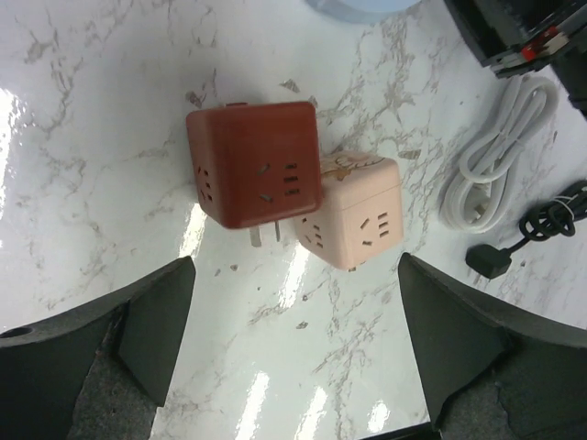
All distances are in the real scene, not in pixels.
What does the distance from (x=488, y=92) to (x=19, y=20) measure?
1.139 ft

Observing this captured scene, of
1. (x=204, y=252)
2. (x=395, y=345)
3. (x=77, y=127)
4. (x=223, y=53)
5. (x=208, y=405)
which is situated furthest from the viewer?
(x=395, y=345)

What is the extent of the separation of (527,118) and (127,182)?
33.6 cm

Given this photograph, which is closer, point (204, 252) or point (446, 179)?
point (204, 252)

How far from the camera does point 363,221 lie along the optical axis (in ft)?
0.70

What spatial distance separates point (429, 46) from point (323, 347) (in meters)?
0.26

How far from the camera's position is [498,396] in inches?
2.94

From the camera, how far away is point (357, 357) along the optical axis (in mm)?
344

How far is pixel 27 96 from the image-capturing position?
164 mm

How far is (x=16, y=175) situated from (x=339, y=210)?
162mm

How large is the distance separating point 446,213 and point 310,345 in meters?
0.17

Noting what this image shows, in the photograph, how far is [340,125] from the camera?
0.26 m

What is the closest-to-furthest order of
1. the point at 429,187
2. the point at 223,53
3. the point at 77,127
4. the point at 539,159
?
the point at 77,127
the point at 223,53
the point at 429,187
the point at 539,159

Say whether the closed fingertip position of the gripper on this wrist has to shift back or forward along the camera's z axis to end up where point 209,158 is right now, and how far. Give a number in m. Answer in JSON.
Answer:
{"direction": "forward", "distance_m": 0.020}

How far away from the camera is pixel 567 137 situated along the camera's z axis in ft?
1.42

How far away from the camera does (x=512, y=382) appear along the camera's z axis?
70mm

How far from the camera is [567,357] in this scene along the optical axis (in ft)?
0.18

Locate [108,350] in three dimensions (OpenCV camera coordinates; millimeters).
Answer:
(-45, 30, 83)

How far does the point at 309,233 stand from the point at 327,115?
8.3cm

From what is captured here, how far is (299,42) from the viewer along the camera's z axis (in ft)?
0.73

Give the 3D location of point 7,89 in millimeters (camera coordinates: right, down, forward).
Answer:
(-131, -59, 160)

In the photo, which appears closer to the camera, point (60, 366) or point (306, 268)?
point (60, 366)

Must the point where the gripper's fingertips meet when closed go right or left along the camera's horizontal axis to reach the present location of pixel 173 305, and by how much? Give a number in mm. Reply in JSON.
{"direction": "left", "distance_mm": 42}

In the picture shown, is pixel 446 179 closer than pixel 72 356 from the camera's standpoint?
No

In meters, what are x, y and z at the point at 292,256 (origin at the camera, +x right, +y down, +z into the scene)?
(-0.005, 0.026, 0.268)

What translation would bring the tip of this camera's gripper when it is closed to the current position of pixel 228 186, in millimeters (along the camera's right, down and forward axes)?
(-31, -35, 16)

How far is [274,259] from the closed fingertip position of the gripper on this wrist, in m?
0.11
